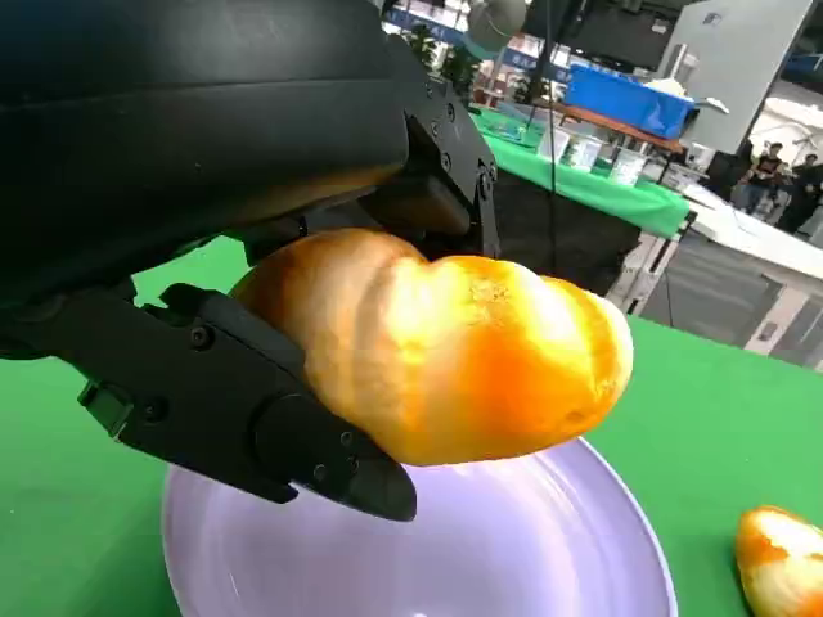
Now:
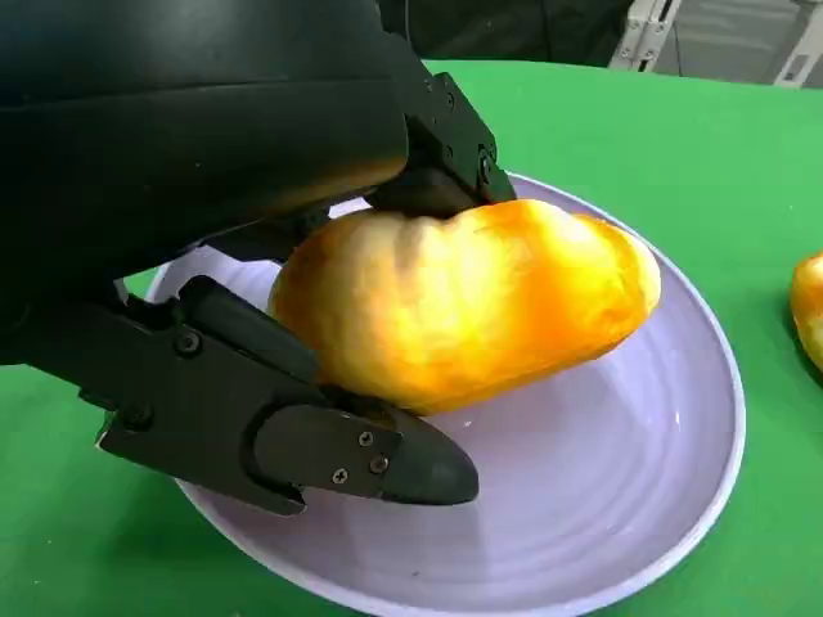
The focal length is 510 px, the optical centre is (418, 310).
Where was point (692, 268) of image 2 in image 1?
[652, 498]
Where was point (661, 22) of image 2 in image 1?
[651, 272]
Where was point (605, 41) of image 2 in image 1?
[602, 277]
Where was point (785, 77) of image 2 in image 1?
[758, 338]
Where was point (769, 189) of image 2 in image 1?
[728, 439]
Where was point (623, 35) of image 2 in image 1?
[618, 275]
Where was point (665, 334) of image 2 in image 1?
[618, 556]
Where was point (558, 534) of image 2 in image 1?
out of view
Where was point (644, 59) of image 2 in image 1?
[636, 299]
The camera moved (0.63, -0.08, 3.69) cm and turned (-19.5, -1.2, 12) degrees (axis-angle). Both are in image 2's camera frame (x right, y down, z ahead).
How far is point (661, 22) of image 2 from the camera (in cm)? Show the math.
Same point in image 1: (651, 272)
Lens distortion: small
Without the rotation = (651, 272) rotated by (19.5, 1.2, -12) degrees = (656, 28)
Parallax in y = 28 - 22 = 6 px, too small to triangulate
Depth by eye ≈ 83.9 cm
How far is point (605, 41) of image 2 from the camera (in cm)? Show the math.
Same point in image 1: (602, 277)
Lens distortion: small
Without the rotation = (602, 277) rotated by (19.5, 1.2, -12) degrees = (602, 47)
Parallax in y = 47 - 41 = 6 px, too small to triangulate
Depth by eye ≈ 84.9 cm
